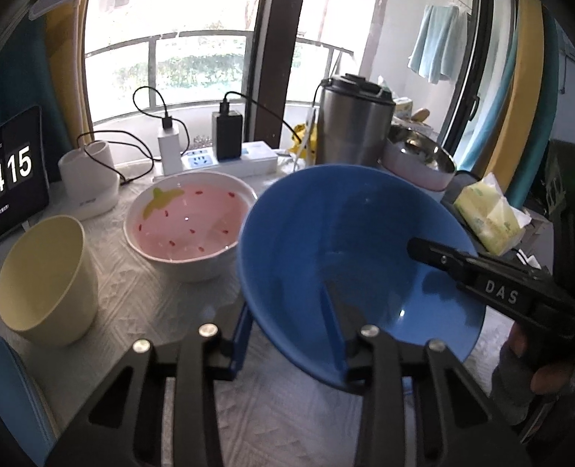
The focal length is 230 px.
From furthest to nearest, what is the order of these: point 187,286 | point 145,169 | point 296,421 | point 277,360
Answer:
1. point 145,169
2. point 187,286
3. point 277,360
4. point 296,421

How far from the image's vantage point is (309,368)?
0.236 ft

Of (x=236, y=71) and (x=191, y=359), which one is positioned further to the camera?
(x=236, y=71)

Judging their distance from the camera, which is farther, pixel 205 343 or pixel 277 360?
pixel 277 360

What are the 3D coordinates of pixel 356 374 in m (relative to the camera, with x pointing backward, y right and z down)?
(-0.066, 0.024, 0.049)

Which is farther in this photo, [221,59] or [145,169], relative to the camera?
[221,59]

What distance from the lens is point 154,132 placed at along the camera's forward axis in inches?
53.12

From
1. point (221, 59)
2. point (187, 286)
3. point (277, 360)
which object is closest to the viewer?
point (277, 360)

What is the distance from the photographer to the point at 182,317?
16.5cm

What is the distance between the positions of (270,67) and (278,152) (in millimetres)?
181

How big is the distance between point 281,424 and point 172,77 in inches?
77.37

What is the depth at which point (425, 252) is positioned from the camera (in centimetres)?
14.7

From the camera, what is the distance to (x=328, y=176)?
18.2 cm

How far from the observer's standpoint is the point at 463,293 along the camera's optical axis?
121 millimetres

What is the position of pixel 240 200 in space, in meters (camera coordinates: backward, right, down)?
(-0.215, -0.046, -0.032)

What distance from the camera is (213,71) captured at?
1.383 m

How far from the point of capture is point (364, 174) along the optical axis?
0.185 meters

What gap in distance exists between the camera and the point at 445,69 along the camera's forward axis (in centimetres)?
93.2

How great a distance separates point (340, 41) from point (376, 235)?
2.235m

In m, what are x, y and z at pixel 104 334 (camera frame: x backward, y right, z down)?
(-0.132, -0.155, 0.086)

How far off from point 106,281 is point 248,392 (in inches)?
6.56

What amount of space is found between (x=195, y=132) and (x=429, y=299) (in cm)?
183.1

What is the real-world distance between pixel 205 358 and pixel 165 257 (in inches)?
6.28
